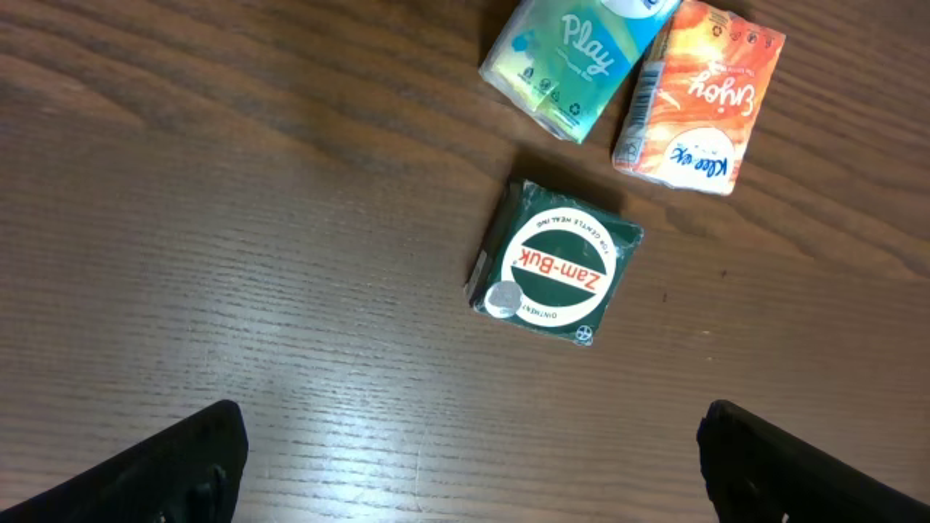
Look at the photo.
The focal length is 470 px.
If you number the objects in this photo along a horizontal line so that the orange pack at [708, 67] gets a larger number than the green pack at [560, 246], do you start counting from the right or left? left
Rotate this image 180 degrees: would the orange pack at [708, 67] then appear lower than the green pack at [560, 246]? yes
Does a push to the left in the image carry the orange pack at [708, 67] away from or toward the green pack at [560, 246]? toward
